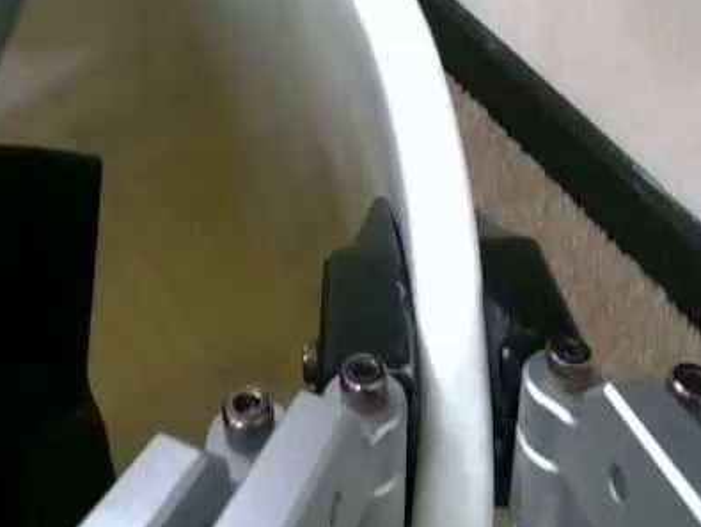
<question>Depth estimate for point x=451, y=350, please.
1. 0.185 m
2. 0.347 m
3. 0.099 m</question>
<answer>3.</answer>
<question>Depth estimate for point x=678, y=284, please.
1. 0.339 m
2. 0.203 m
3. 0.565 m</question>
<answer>1.</answer>
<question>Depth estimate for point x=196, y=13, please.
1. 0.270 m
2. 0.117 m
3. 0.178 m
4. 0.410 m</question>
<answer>3.</answer>
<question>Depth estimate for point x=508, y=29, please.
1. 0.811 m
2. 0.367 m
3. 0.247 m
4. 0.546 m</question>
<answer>2.</answer>
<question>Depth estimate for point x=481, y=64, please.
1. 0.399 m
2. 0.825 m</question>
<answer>1.</answer>
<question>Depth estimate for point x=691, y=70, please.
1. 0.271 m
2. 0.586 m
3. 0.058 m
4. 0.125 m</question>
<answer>1.</answer>
